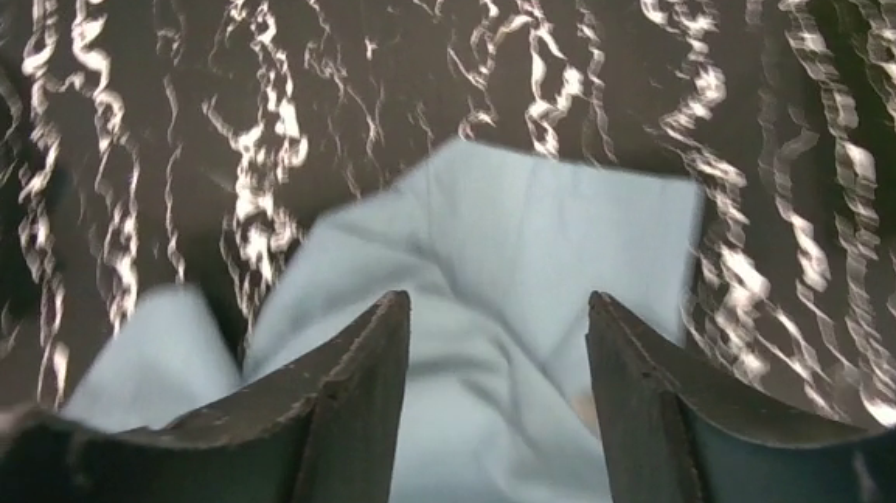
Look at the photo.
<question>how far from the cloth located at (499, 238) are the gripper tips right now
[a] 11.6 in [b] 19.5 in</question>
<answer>[a] 11.6 in</answer>
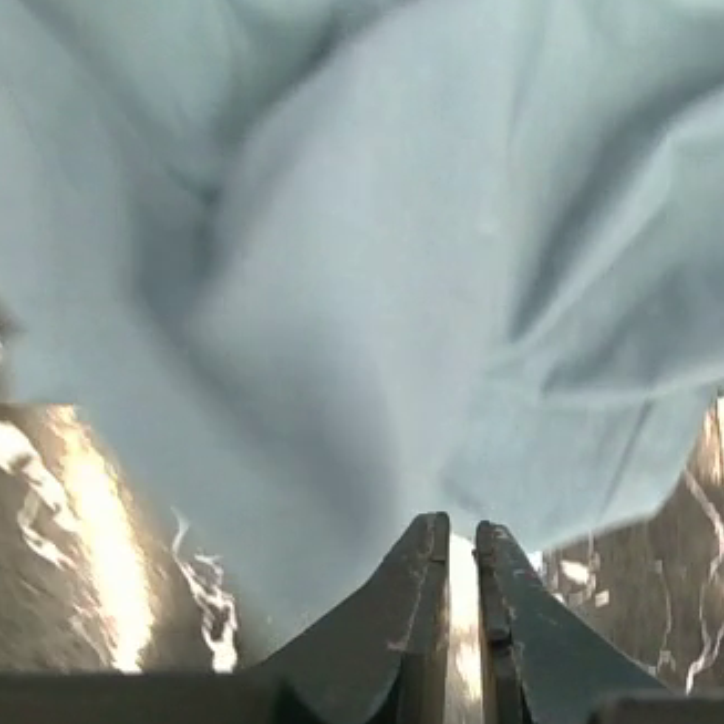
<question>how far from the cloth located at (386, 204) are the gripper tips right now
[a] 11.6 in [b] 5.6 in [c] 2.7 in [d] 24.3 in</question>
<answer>[b] 5.6 in</answer>
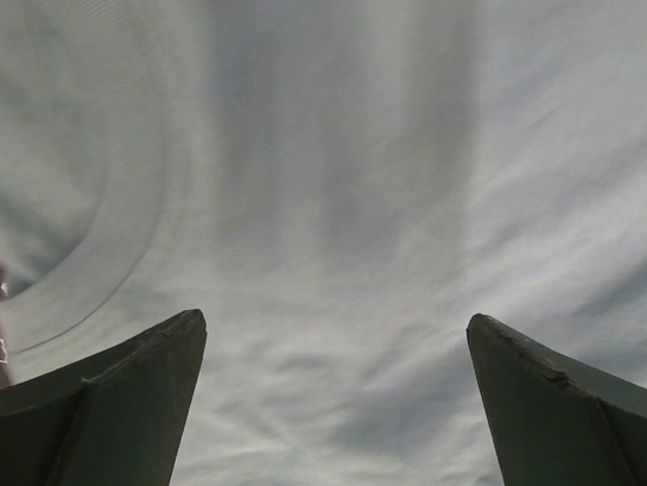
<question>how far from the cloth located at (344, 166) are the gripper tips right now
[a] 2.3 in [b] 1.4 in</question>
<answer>[a] 2.3 in</answer>
